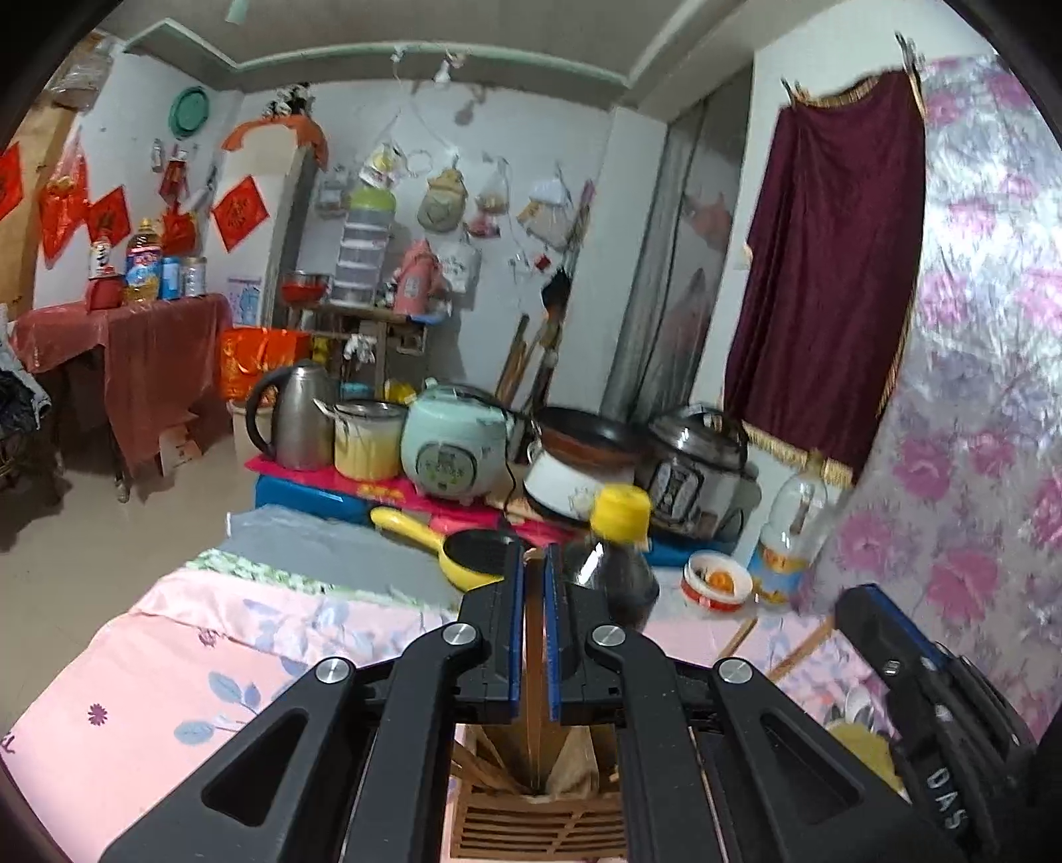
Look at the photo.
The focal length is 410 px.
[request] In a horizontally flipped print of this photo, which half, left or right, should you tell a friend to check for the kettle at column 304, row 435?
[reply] Right.
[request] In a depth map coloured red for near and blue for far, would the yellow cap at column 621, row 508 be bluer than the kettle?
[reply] No.
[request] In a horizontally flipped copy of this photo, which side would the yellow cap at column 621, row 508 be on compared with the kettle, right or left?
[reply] Left.
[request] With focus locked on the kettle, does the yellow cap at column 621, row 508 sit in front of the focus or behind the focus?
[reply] In front of the focus.
